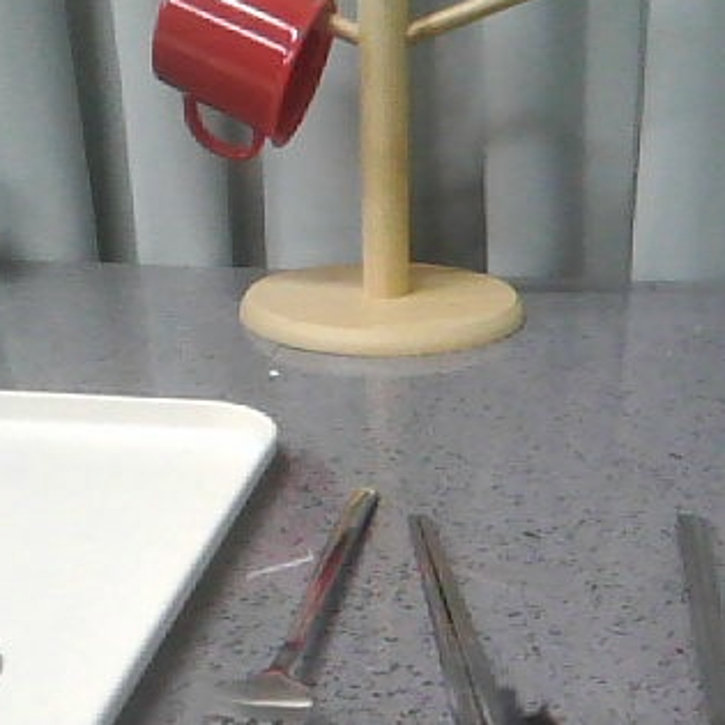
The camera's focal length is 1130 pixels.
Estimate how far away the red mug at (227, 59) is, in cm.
51.1
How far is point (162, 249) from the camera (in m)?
0.694
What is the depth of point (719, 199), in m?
0.659
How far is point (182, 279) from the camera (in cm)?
66.4
